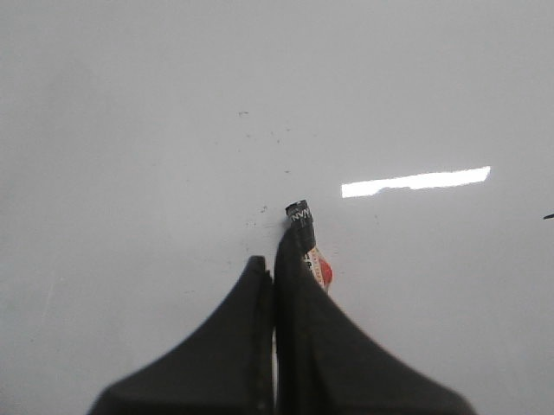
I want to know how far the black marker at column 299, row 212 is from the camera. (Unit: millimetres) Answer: 365
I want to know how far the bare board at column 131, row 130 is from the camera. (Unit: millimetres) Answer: 412
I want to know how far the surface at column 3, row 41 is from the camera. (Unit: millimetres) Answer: 433
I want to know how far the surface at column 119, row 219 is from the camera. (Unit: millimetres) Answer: 408
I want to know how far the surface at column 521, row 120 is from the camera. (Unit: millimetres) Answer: 375
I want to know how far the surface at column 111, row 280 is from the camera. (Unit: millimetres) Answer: 406
